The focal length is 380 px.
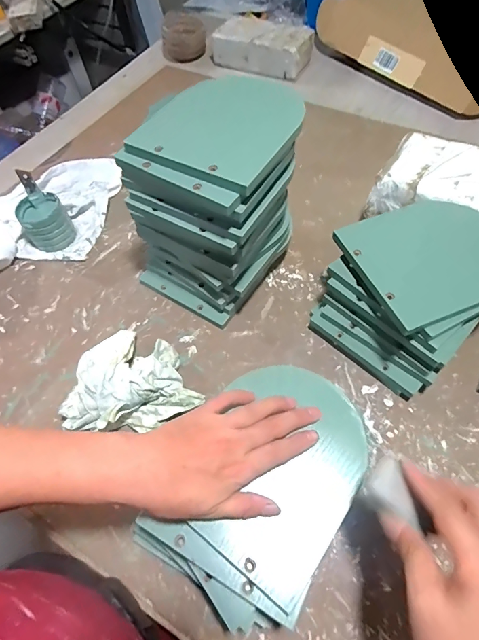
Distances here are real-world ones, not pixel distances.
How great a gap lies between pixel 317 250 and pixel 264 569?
41.7 centimetres

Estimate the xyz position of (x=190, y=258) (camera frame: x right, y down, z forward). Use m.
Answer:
(-0.059, -0.074, 0.460)

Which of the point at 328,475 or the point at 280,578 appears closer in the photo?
the point at 280,578

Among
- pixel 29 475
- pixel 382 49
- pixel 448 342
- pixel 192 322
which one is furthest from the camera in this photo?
pixel 382 49

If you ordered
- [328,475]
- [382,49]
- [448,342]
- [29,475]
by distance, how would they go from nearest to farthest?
[29,475]
[328,475]
[448,342]
[382,49]

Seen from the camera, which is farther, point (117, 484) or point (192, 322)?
point (192, 322)

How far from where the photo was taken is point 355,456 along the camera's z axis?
0.332 m

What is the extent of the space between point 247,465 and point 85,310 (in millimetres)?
339

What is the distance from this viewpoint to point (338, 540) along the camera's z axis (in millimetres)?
370

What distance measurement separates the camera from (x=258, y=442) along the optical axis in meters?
0.320

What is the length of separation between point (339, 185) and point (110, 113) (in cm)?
49.4

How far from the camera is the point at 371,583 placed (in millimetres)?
351

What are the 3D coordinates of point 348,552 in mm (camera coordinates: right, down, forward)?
(105, 223, 365)

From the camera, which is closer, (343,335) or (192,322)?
(343,335)

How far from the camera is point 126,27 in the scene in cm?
141.9

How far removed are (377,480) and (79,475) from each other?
214 millimetres

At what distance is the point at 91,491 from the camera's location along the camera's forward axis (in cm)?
26.5

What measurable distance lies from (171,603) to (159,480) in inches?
6.38

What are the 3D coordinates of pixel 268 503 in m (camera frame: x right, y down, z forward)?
(0.023, 0.145, 0.299)

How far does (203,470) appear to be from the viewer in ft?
0.961

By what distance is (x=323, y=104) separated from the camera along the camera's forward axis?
76.6cm

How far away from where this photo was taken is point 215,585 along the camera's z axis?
0.306 m

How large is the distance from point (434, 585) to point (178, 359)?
0.327 meters
